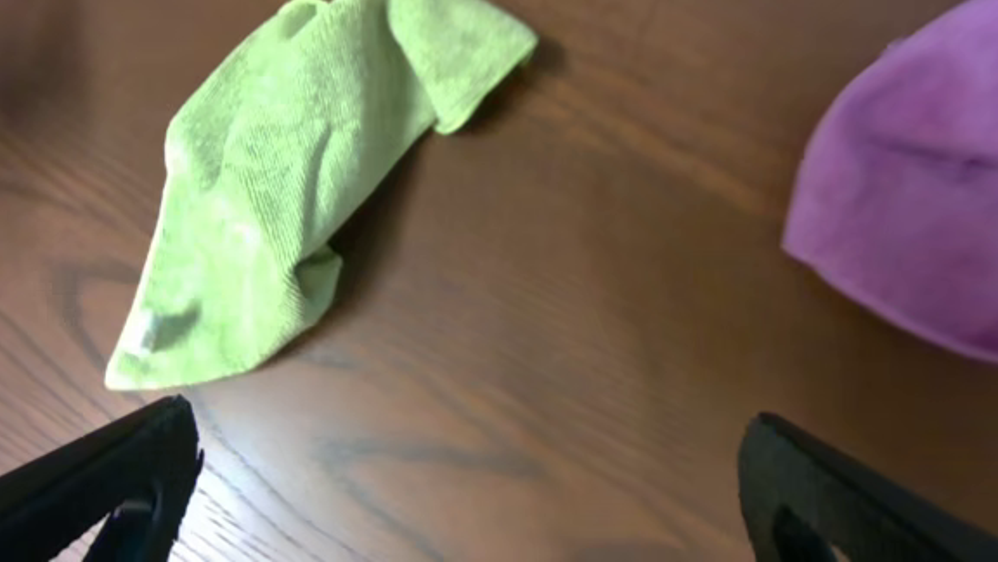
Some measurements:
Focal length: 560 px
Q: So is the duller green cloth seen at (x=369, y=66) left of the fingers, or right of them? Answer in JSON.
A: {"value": "left"}
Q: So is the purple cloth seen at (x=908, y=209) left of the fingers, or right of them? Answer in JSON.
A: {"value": "right"}
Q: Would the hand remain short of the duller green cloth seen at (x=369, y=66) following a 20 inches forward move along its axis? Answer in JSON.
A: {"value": false}
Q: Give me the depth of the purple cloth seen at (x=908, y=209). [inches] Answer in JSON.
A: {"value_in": 10.8}
